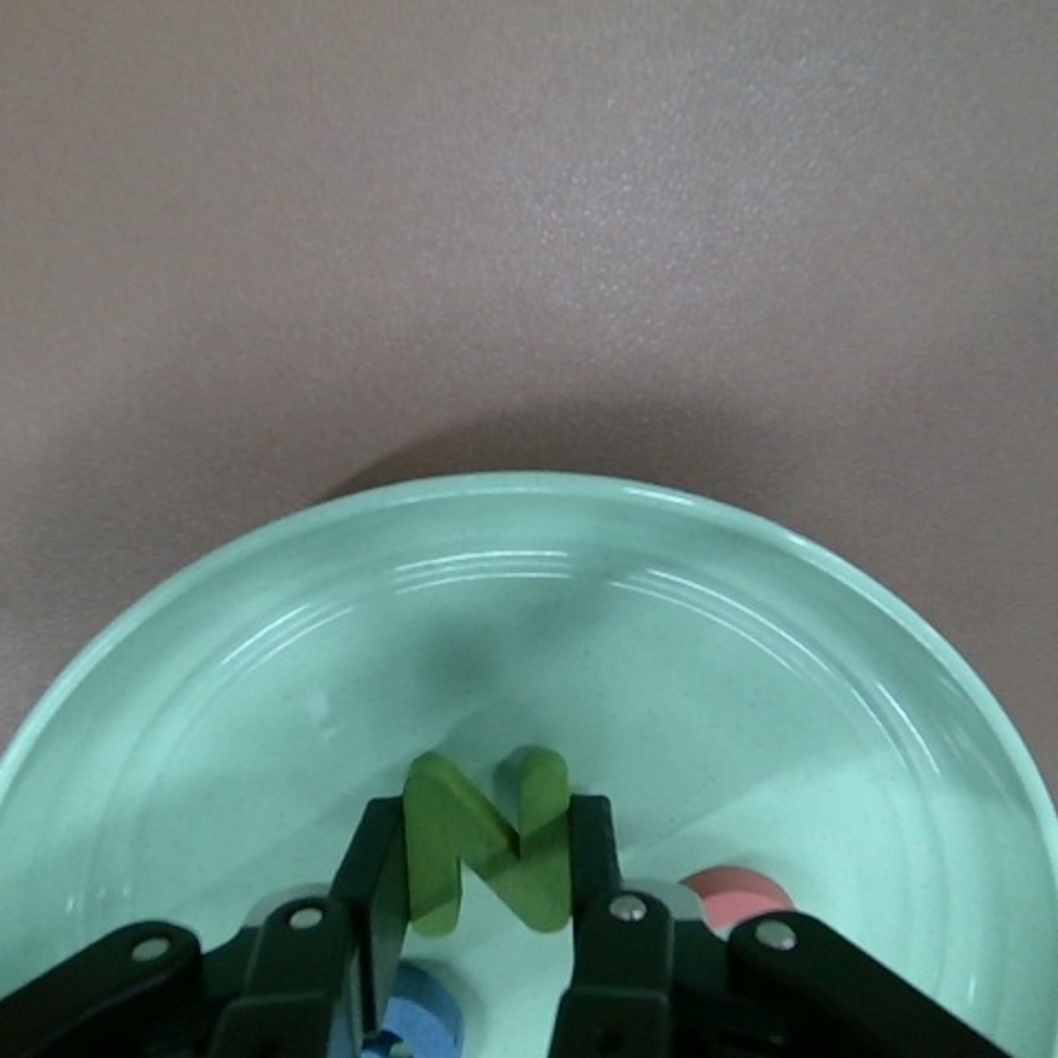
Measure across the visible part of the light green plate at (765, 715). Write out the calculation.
Actual span: about 16.6 cm
Edge pixels: (13, 741), (1034, 773)
Span in pixels = sqrt((1034 - 13)^2 + (773 - 741)^2) = 1022 px
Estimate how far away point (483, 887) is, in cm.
16.7
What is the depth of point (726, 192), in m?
0.146
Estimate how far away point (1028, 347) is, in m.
0.153
